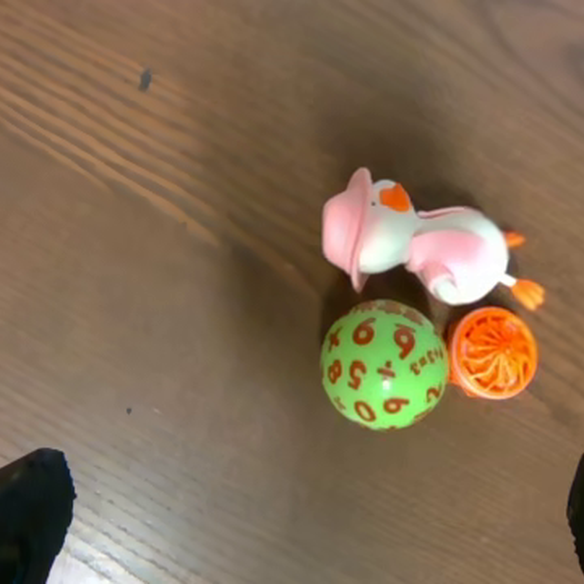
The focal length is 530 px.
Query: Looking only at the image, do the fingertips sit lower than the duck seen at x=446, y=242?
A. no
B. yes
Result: B. yes
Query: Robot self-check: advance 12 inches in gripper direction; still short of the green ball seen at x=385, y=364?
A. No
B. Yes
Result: A. No
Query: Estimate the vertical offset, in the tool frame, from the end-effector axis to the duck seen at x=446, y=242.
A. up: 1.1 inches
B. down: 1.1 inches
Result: B. down: 1.1 inches
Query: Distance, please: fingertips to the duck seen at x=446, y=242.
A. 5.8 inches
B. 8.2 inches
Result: B. 8.2 inches
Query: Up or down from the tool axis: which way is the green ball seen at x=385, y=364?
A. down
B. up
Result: A. down
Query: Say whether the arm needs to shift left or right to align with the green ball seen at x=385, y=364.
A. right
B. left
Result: A. right
